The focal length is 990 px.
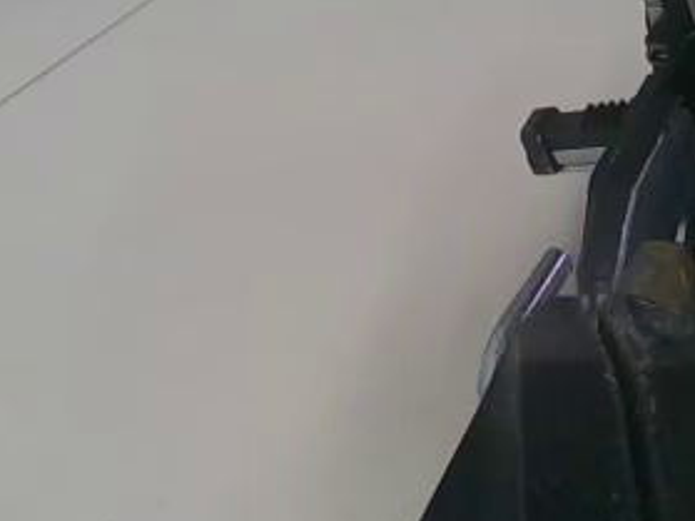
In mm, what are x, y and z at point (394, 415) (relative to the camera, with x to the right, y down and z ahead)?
(13, 40, 258)

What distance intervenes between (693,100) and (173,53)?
31.0cm

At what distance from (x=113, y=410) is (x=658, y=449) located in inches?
8.48

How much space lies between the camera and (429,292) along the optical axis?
0.296 meters

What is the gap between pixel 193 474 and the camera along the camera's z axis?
0.247 m

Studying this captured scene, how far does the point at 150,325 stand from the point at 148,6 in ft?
0.752

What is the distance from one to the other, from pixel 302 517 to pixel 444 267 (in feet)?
0.326

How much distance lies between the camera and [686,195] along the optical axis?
0.470ft

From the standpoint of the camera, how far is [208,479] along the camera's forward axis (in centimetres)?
24.5

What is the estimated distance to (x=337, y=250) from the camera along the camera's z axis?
0.315 m

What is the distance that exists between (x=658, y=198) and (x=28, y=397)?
0.190 metres

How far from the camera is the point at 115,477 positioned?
0.813ft

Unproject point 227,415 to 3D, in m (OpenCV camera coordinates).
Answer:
(-0.030, 0.040, 0.262)

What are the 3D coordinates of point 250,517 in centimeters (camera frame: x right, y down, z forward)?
(-2.2, 6.0, 23.6)

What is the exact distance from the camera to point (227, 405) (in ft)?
0.867

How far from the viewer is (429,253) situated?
12.26 inches

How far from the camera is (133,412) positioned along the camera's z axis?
0.264m
